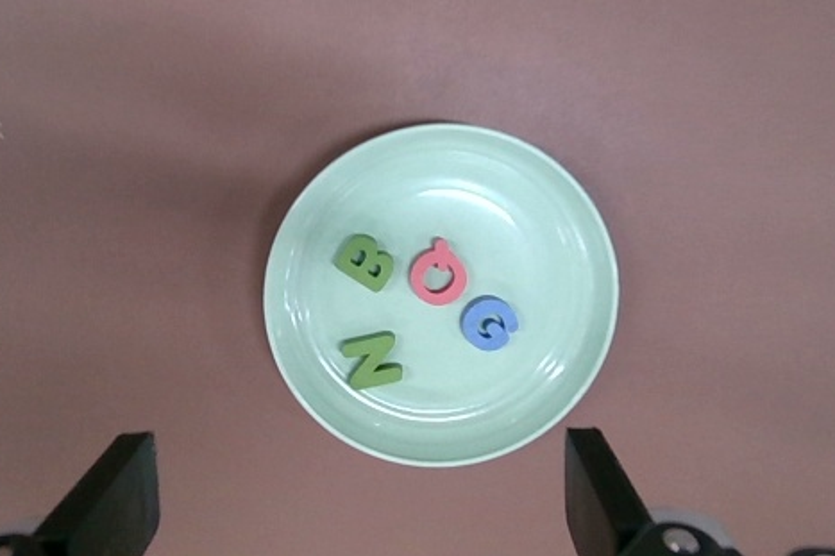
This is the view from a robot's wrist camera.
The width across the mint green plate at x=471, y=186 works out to 19.6 centimeters.
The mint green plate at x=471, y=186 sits 39.5 centimeters from the camera.
